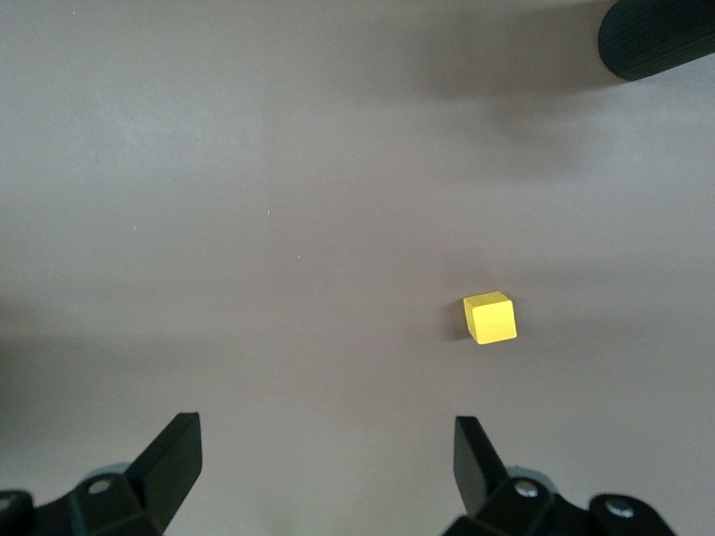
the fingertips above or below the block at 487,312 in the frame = below
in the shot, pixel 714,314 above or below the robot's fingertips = above
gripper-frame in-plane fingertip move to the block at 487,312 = right: 170 millimetres, down: 34 millimetres
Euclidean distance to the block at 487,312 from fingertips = 401 millimetres
